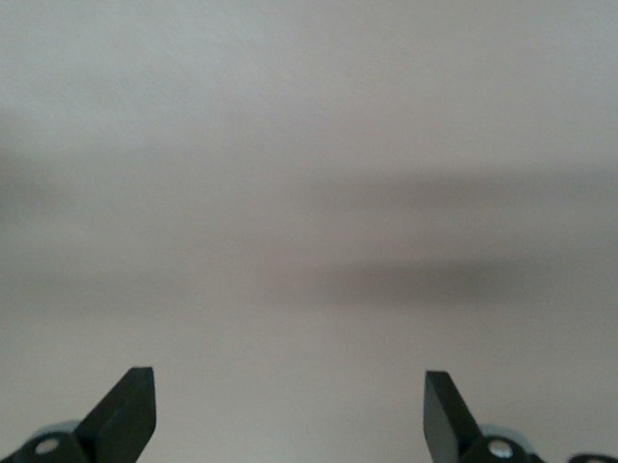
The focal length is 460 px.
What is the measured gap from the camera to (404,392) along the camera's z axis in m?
0.434

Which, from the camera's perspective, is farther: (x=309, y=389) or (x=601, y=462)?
(x=309, y=389)

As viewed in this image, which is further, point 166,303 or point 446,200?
point 166,303

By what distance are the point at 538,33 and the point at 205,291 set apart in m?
0.350

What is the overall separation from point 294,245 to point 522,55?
240 millimetres

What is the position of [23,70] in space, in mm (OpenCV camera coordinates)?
(-235, -132, 377)

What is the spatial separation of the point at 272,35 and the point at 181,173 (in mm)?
137

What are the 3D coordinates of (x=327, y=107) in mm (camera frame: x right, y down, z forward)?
(15, -101, 368)

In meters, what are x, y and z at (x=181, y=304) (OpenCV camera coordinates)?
(-0.116, 0.066, 0.425)

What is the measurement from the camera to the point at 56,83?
14.88 inches

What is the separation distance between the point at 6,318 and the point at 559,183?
1.676 ft

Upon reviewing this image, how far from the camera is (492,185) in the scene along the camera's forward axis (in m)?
0.376

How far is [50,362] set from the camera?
451 millimetres

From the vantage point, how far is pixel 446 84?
0.356 metres

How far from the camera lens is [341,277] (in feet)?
1.336

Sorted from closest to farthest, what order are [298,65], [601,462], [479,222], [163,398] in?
[601,462], [298,65], [479,222], [163,398]

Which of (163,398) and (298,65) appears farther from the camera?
(163,398)

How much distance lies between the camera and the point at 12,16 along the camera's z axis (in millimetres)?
365

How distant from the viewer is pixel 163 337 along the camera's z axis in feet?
1.428

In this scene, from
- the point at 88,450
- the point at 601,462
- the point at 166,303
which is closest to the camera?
the point at 601,462

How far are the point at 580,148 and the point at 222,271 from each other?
1.044ft

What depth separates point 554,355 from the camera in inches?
16.29

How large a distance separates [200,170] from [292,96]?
100 millimetres
